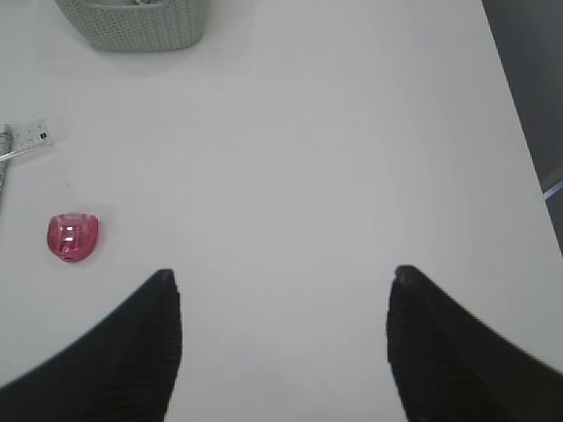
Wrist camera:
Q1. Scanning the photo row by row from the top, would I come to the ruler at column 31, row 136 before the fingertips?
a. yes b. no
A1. a. yes

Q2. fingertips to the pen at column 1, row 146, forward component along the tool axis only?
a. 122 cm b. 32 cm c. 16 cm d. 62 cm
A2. b. 32 cm

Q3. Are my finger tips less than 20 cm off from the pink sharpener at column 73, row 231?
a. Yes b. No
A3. b. No

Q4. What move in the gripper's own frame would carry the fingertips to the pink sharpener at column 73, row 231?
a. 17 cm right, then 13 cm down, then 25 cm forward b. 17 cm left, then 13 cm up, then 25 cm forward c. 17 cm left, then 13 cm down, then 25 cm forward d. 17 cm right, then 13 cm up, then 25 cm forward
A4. c. 17 cm left, then 13 cm down, then 25 cm forward

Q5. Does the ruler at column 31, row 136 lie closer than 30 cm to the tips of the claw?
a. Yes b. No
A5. b. No

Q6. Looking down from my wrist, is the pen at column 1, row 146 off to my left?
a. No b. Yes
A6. b. Yes

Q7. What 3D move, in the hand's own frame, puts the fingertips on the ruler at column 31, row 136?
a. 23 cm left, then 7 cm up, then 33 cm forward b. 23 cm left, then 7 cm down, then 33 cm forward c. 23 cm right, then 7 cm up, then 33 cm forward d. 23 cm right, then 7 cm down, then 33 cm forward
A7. b. 23 cm left, then 7 cm down, then 33 cm forward

